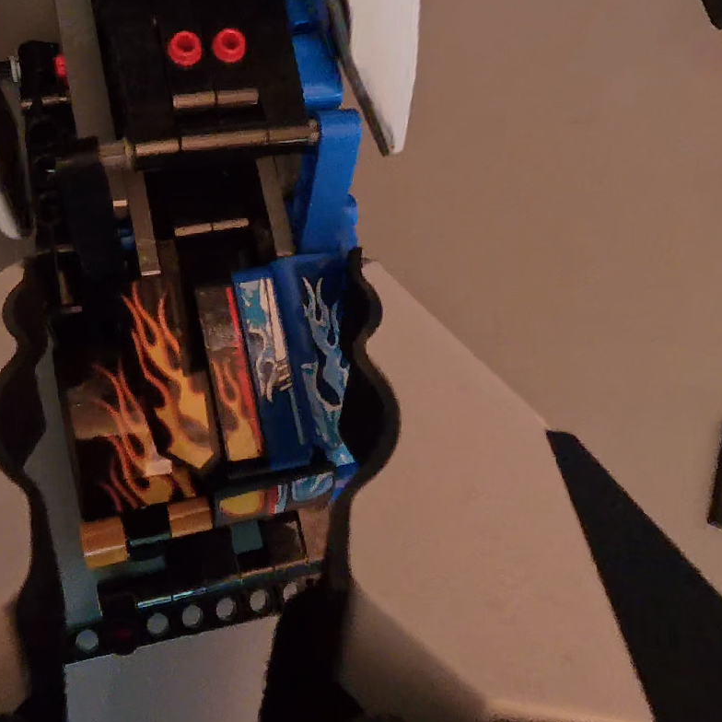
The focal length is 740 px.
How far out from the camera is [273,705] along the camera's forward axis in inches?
7.12

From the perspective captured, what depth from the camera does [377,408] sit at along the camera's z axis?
103 millimetres

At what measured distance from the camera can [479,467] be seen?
91 mm

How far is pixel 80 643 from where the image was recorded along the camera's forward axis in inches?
6.00

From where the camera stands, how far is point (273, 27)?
0.433 feet

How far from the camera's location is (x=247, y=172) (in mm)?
144

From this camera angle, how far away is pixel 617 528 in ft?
0.287

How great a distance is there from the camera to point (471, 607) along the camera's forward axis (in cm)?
7.5

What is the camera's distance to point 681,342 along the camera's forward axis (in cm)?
24.8
